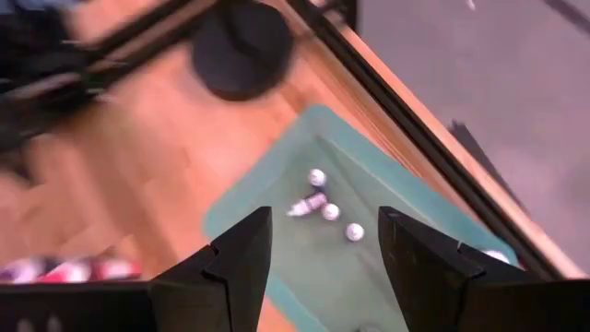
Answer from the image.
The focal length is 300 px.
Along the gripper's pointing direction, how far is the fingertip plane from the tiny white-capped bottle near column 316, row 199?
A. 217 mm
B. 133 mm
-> A
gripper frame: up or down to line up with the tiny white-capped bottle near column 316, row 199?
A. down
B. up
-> A
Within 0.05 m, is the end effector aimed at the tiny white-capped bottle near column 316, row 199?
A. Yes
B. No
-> B
